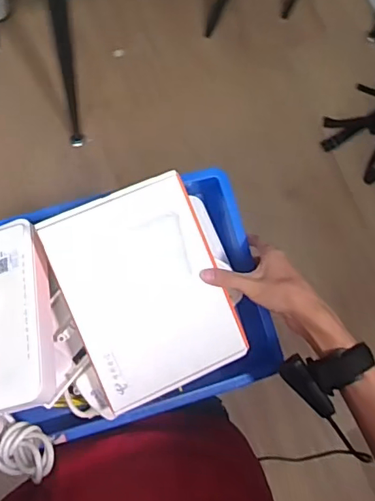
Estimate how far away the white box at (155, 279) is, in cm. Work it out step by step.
Edges: (106, 195), (182, 386)
Physical span ≈ 23.9 cm
Span in pixels = √((182 − 106)² + (386 − 195)²) = 206 px
Focal length ≈ 510 px
Distance = focal length × physical span / span in pixels = 510 × 23.9 / 206 = 59.2 cm
